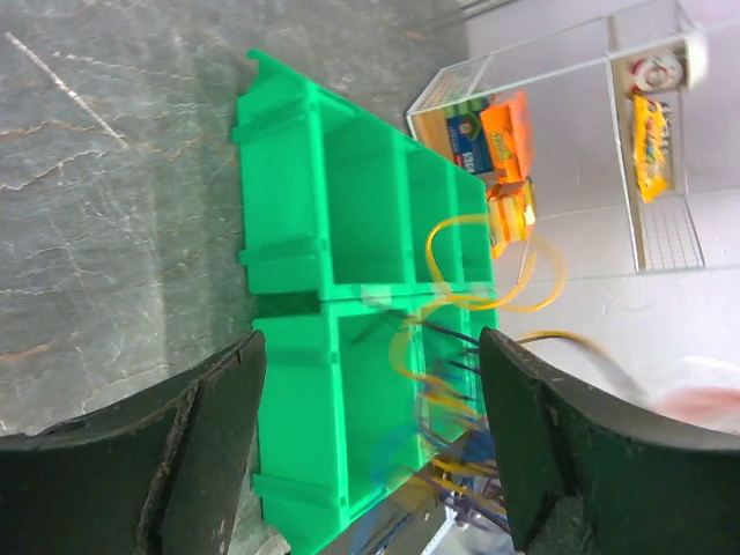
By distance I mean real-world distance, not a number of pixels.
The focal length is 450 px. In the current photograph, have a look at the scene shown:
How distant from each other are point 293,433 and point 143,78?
0.800 ft

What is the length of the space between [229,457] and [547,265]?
2.696ft

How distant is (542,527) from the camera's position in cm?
9.3

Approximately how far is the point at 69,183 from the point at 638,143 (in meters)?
0.580

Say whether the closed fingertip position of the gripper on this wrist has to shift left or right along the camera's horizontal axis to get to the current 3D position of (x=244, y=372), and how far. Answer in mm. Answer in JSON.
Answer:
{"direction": "left", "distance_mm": 34}

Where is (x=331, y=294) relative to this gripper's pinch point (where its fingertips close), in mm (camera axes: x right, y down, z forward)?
(-27, -10, 137)

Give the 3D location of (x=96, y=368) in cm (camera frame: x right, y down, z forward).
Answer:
(-14.8, 4.7, 23.6)

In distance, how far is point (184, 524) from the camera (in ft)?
0.282

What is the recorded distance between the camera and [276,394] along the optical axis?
0.313 meters

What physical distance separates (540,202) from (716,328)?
0.354m

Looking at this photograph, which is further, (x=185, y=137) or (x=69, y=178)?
(x=185, y=137)

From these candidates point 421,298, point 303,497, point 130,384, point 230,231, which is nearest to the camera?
point 130,384

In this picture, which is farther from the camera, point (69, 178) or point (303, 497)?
point (303, 497)

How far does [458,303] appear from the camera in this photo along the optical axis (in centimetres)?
47.5

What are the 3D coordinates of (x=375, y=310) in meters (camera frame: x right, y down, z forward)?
(-0.002, 0.023, 0.329)

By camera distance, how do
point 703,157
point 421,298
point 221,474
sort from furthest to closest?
point 703,157 > point 421,298 > point 221,474

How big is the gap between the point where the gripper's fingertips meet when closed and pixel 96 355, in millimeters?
171

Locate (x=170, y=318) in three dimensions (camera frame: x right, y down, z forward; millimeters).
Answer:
(-126, 24, 276)

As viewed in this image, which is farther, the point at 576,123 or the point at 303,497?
the point at 576,123

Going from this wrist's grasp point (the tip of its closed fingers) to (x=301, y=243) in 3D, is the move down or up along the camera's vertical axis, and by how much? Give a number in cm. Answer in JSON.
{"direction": "up", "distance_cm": 4.2}

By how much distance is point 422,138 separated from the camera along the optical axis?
0.605 m

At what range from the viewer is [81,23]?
244 millimetres

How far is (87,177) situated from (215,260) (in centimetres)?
9.2

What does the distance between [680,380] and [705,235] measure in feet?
0.818

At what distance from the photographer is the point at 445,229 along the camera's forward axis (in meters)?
0.485

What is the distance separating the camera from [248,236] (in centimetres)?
32.9

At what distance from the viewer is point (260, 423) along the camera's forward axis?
32.5cm
